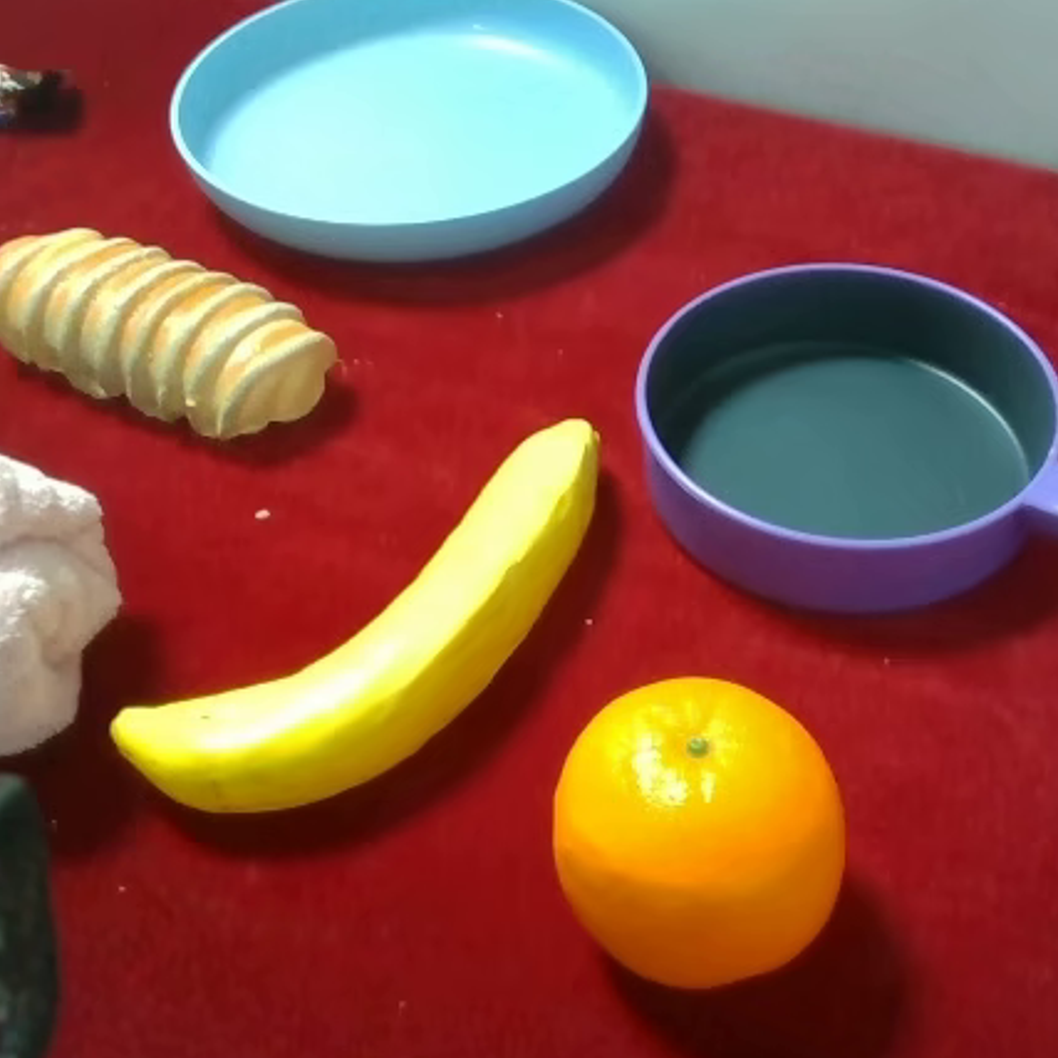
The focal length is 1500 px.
**Ignore everything else; how wide is the orange seen at [702, 831]? Use a full sentence.**
The real width of the orange seen at [702, 831] is roughly 0.073 m.

**At what distance from the camera does the orange seen at [702, 831] appear? Use a full sentence.**
From where the picture was taken, the orange seen at [702, 831] is about 0.363 m away.

